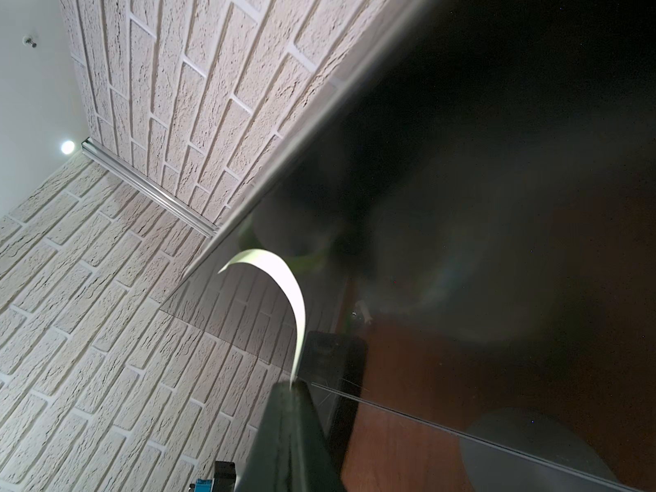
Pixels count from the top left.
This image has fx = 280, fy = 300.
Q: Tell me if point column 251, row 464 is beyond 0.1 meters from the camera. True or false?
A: False
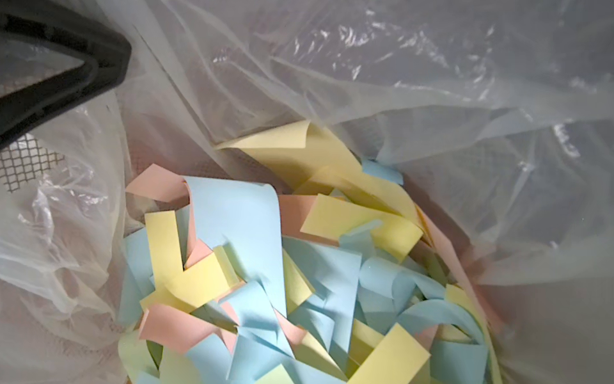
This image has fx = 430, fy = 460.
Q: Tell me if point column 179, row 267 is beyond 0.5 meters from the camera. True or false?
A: False
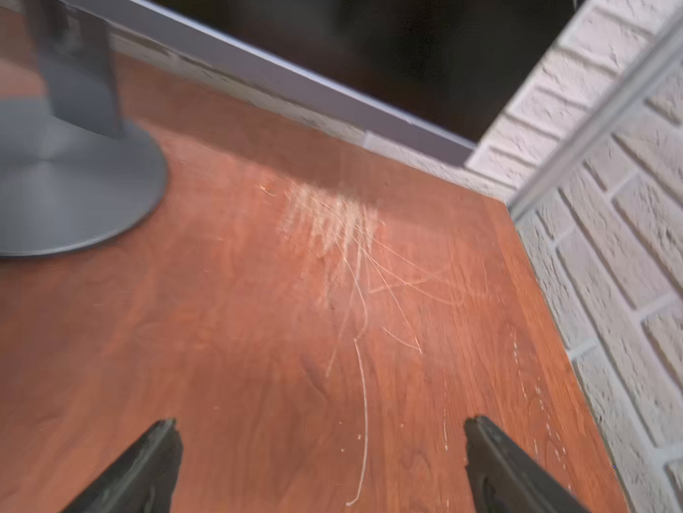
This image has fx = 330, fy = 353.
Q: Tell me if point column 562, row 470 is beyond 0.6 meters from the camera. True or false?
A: False
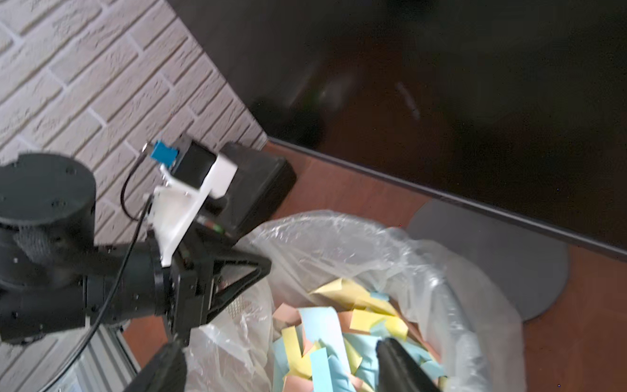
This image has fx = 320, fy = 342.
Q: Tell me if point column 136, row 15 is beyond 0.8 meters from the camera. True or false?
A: False
